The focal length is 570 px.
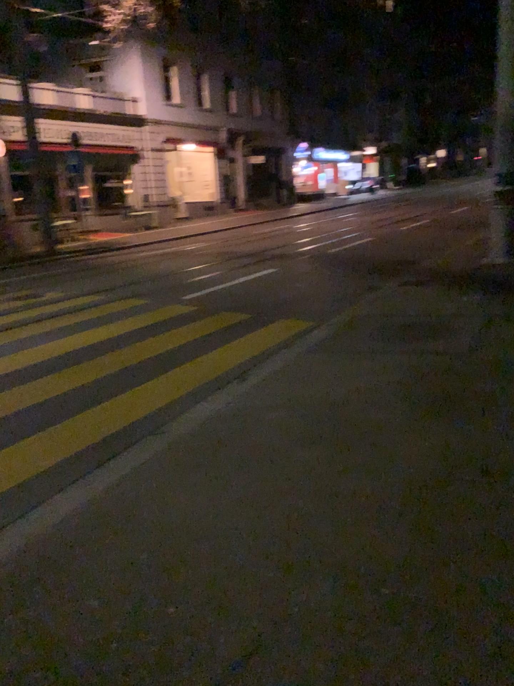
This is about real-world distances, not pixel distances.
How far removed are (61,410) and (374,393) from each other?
2.61 m

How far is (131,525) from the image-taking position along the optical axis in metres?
3.02

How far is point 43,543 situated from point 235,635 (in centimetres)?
130

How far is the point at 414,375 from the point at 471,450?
57.7 inches

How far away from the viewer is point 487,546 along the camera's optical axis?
2.53m

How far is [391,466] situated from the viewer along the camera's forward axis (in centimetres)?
335

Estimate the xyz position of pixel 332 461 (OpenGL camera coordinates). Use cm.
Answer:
(47, -77, -351)

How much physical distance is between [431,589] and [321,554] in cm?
51

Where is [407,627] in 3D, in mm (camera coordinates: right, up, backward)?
(556, -1072, -2096)

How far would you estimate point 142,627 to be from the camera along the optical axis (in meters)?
2.23

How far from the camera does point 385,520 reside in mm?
2809

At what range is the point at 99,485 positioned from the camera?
140 inches

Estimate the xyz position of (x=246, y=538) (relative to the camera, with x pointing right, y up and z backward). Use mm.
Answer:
(-47, -990, -2779)

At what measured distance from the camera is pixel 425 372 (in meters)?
4.92

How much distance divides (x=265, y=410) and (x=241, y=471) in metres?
1.04

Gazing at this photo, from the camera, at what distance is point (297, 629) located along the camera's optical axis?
212cm

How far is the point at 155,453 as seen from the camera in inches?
155
